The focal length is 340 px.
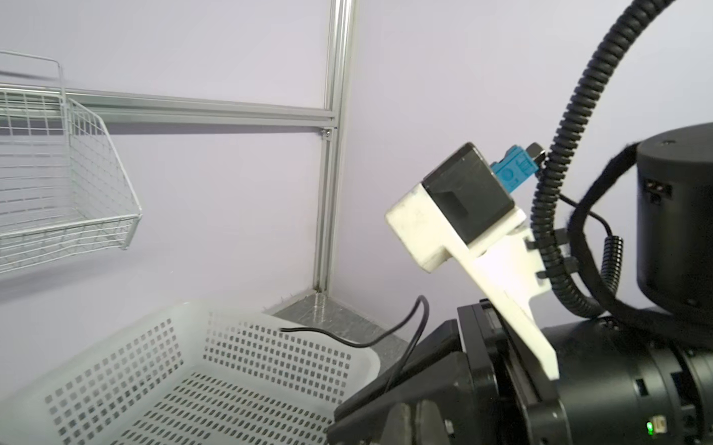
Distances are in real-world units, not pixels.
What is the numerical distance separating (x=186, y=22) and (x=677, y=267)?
60.2 cm

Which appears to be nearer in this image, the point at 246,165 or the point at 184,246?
the point at 184,246

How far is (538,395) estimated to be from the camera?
107mm

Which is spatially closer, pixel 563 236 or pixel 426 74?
pixel 563 236

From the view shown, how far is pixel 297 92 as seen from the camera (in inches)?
27.31

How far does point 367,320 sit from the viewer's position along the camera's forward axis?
759 mm

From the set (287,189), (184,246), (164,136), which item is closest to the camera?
(164,136)

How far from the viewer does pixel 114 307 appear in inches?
22.19

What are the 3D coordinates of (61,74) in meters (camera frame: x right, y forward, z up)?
(-0.318, 0.431, 0.151)

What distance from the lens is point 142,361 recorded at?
0.53 m

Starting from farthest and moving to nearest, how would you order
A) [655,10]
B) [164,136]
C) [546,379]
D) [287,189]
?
[287,189]
[164,136]
[546,379]
[655,10]

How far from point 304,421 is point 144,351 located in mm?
246

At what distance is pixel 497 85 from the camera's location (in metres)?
0.56

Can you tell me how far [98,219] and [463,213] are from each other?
35.6 centimetres

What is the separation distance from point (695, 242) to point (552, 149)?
5.6 centimetres

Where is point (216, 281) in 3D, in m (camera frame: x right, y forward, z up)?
(-0.257, 0.684, -0.105)

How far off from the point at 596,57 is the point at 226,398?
1.965 ft

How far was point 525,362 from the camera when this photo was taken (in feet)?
0.40

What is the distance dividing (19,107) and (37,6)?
0.332ft

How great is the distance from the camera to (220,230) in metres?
0.66

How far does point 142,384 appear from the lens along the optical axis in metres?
0.53

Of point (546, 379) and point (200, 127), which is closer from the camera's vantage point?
point (546, 379)

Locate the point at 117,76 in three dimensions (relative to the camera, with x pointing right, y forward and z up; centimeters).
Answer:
(-29.1, 47.7, 16.8)
